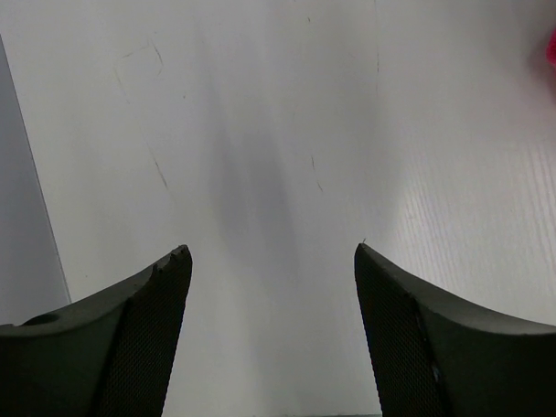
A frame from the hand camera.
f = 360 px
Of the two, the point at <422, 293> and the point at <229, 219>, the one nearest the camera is the point at <422, 293>.
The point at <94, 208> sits 308 mm from the camera.
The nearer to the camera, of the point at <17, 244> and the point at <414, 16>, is the point at <414, 16>.
